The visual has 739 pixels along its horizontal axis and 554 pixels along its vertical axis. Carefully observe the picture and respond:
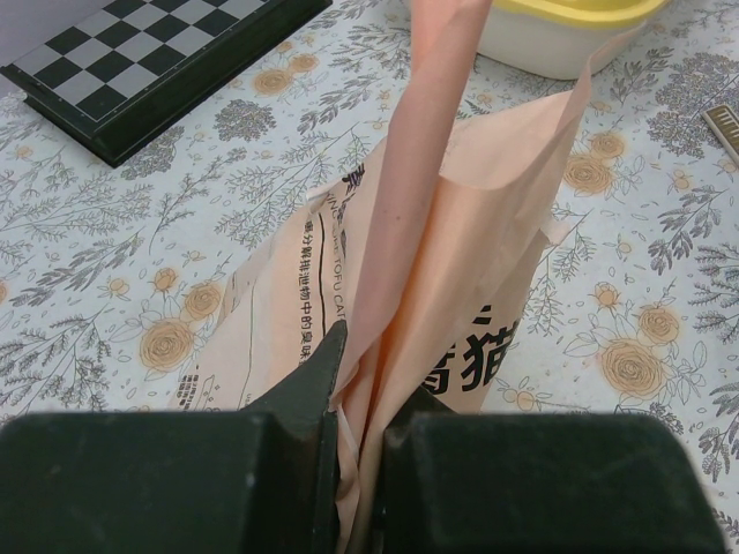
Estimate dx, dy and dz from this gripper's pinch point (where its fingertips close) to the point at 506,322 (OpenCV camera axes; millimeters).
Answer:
(54, -3, 13)

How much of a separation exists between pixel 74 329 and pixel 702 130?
556 millimetres

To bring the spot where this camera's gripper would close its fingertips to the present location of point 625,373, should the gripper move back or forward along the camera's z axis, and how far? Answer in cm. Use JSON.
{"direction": "forward", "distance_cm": 15.3}

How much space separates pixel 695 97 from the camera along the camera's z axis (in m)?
0.423

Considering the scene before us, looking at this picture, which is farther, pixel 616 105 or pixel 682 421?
pixel 616 105

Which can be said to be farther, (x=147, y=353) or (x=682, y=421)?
(x=147, y=353)

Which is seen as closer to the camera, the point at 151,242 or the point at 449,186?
the point at 449,186

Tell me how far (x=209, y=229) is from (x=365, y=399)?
32.9cm

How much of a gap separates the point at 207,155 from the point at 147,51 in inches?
5.06

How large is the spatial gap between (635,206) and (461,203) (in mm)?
366

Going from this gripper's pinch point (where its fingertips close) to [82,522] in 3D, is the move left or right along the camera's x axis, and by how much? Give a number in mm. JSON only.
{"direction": "left", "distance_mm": 17}

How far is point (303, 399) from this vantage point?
0.281 ft

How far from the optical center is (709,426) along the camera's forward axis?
0.284 metres

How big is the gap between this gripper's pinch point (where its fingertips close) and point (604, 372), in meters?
0.231

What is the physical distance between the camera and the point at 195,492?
0.031 m

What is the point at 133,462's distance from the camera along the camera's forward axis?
0.032 metres

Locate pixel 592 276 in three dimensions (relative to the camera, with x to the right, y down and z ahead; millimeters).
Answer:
(175, -4, 338)

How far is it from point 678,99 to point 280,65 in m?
0.393

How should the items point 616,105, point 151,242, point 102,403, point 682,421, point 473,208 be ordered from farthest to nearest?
point 616,105, point 151,242, point 102,403, point 682,421, point 473,208

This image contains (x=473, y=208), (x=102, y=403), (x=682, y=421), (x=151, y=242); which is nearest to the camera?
(x=473, y=208)

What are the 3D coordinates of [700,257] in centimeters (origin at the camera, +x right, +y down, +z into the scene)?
(26.0, -1.8, 34.2)

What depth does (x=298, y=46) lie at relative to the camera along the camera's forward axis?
1.602 feet

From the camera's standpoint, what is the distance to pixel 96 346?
13.05 inches

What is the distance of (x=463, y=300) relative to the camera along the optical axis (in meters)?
0.080

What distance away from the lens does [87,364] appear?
325mm

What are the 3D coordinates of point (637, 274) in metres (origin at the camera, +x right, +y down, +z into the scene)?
(0.209, -0.005, 0.338)

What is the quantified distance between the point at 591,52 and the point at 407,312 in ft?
1.387
